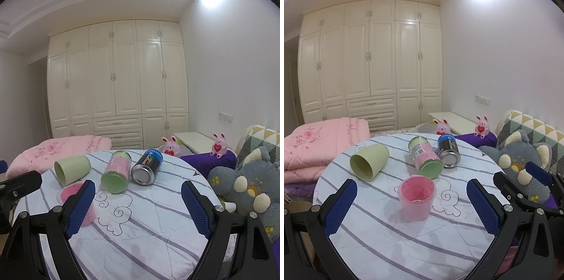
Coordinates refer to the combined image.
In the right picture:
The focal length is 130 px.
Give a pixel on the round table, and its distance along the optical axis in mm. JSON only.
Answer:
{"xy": [392, 237], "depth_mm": 180}

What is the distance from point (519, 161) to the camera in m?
0.640

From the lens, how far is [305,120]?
1.468 meters

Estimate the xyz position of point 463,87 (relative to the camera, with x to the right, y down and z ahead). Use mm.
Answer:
(539, -696, 1638)

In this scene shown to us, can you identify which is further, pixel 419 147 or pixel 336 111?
pixel 336 111

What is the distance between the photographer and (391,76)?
5.870 feet

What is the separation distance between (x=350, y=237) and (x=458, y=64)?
1.991 meters

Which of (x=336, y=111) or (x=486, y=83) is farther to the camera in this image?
(x=336, y=111)

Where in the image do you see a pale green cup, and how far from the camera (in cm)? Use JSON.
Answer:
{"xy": [370, 162], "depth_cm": 28.9}

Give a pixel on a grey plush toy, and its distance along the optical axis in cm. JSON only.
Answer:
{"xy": [523, 166], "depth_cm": 60.6}

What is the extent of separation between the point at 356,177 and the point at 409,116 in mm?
1904

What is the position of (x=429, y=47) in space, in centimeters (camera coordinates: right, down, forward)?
(12.3, -150.0, 177.6)

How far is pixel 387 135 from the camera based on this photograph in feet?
1.836

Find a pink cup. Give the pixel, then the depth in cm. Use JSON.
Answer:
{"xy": [417, 197], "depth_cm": 25.9}

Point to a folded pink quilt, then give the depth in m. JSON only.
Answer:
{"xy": [312, 146], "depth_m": 0.705}

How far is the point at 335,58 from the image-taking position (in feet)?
4.354

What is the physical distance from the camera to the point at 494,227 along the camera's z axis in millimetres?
60

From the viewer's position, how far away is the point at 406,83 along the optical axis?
191.2 cm

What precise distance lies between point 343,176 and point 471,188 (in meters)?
0.339

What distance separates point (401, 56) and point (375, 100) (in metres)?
0.793

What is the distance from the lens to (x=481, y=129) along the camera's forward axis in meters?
0.920
